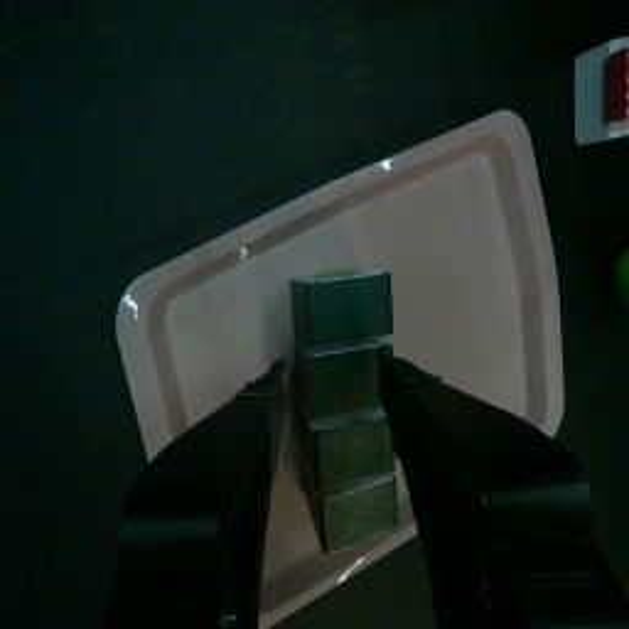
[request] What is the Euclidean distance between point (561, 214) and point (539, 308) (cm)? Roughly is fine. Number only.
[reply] 4
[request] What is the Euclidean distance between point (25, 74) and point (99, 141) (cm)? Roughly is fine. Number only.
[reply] 3
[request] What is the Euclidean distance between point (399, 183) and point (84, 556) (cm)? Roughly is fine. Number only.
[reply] 20
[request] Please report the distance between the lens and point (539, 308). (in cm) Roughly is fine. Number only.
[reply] 21
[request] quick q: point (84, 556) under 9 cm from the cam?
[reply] no
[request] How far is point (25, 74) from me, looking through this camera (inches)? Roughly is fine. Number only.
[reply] 6
